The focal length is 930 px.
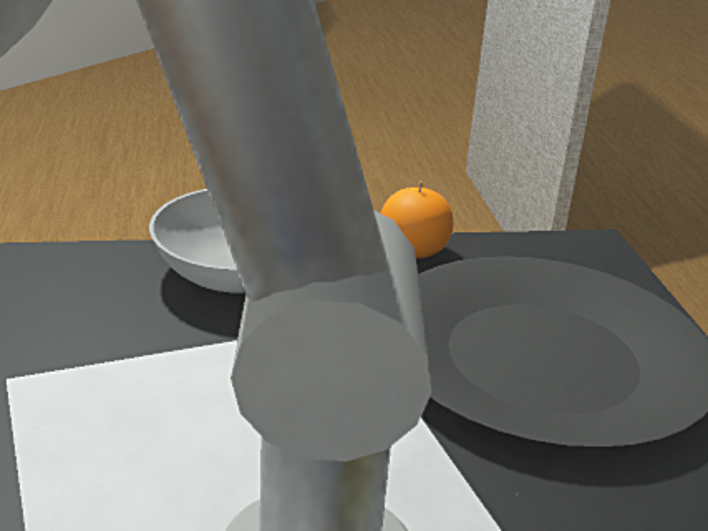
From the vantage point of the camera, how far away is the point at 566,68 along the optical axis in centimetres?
207.5

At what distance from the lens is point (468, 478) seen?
580mm

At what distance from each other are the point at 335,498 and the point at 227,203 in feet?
0.485

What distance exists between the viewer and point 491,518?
55.1 centimetres

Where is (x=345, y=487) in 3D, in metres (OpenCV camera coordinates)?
(-0.004, 0.098, 0.413)

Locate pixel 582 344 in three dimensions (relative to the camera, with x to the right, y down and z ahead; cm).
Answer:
(17.0, 5.9, 71.0)

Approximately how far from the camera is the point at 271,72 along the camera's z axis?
1.050ft

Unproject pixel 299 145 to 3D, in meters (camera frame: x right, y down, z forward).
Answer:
(-0.020, -0.043, 0.335)

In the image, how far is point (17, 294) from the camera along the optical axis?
2.385 ft

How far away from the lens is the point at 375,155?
2927mm

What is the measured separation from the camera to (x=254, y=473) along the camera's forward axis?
56.9cm

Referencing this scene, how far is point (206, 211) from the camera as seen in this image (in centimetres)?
81.1

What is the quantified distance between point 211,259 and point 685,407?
1.265 feet

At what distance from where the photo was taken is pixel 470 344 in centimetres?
70.0
